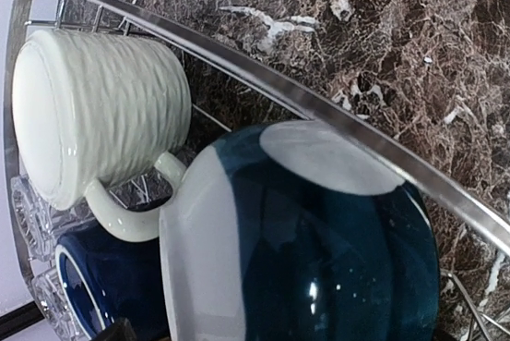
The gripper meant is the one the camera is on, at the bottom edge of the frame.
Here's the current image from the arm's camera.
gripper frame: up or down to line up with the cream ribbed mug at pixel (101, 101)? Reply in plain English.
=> To aim directly at the cream ribbed mug at pixel (101, 101), the end effector must shift, in its own frame, up.
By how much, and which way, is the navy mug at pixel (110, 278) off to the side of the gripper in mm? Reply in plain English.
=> The left/right gap between the gripper fingers and the navy mug at pixel (110, 278) measures 79 millimeters to the left.
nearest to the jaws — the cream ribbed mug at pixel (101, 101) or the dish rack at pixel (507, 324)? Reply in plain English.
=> Between the dish rack and the cream ribbed mug at pixel (101, 101), the end-of-arm tool is nearest to the cream ribbed mug.
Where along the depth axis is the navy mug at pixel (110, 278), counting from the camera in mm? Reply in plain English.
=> Relative to the camera, the navy mug at pixel (110, 278) sits at a depth of 140 millimeters.
